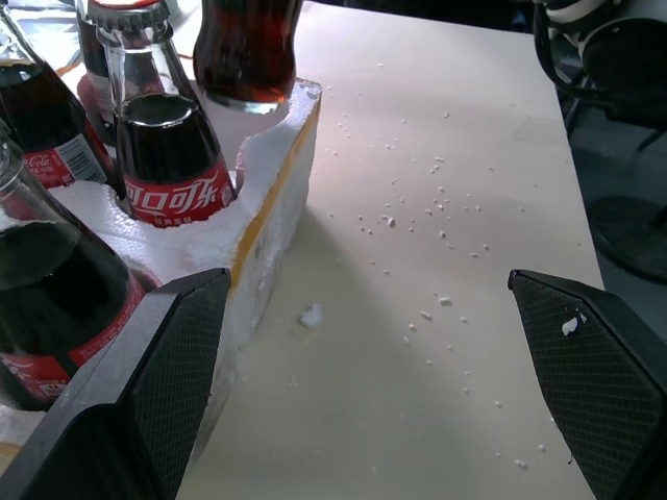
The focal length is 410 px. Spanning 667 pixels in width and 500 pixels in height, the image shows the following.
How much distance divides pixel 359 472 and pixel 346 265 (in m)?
0.139

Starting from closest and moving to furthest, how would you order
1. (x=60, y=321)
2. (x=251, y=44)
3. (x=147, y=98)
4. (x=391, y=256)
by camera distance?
(x=60, y=321) < (x=147, y=98) < (x=251, y=44) < (x=391, y=256)

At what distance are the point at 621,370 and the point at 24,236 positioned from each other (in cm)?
14.6

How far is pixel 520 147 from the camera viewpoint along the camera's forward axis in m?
0.425

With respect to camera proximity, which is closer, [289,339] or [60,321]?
[60,321]

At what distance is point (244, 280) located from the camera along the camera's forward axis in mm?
208

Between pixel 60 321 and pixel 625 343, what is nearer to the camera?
pixel 625 343

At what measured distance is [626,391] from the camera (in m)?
0.063

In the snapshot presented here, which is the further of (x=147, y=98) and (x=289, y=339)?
(x=289, y=339)

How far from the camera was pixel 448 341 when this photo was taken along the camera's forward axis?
0.881ft

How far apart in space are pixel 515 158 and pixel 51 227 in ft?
1.322

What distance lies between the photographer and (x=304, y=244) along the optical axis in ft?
1.031

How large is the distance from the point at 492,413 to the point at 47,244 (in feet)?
0.769

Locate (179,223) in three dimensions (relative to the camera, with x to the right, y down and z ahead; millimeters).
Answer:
(-74, -14, 200)

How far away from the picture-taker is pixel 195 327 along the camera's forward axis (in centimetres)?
8.1

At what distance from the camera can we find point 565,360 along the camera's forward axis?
79mm

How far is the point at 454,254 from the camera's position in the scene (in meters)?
0.319

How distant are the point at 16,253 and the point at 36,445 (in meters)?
0.084

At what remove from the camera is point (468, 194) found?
1.208 feet

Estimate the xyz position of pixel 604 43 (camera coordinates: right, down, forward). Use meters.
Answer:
(0.178, -0.137, 0.267)

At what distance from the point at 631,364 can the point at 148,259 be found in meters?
0.176

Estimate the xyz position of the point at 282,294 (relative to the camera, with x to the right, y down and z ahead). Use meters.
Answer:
(-0.034, 0.029, 0.283)

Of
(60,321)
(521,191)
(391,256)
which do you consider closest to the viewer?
(60,321)
